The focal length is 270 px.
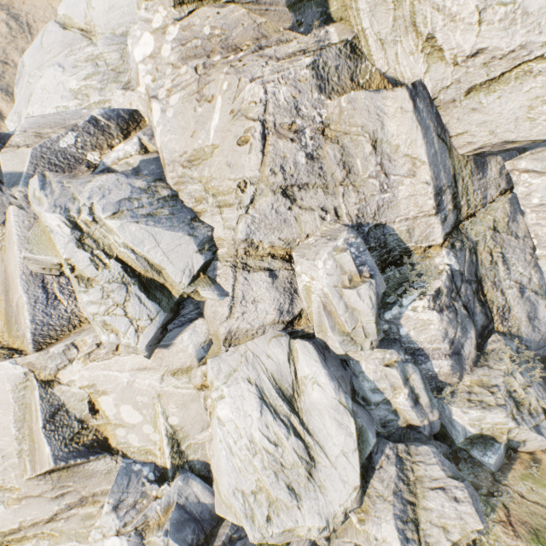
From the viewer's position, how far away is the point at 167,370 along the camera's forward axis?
9492mm

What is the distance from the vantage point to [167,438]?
376 inches

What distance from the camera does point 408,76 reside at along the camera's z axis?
9.11 m

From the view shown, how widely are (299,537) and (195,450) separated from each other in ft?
14.9

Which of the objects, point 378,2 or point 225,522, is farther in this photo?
point 225,522

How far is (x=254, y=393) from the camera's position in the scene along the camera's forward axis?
344 inches

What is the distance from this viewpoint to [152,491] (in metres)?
9.25

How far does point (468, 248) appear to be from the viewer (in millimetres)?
10344

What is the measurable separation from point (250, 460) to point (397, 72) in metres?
13.5

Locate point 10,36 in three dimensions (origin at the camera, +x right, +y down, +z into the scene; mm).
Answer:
(-18798, -16964, 19562)

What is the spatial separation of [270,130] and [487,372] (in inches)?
460

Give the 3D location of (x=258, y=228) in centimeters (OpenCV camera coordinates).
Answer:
(-50, -149, 909)

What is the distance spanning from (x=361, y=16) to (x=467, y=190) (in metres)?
6.94

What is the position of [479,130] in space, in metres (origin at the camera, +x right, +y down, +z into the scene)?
(7.09, -4.89, 9.39)

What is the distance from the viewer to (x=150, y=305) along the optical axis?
870cm

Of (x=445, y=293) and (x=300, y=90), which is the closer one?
(x=300, y=90)

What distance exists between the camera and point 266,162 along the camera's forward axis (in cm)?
902

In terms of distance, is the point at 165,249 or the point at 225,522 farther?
the point at 225,522

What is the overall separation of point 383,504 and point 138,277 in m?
9.96

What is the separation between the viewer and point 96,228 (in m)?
8.28

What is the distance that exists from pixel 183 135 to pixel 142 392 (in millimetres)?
9065
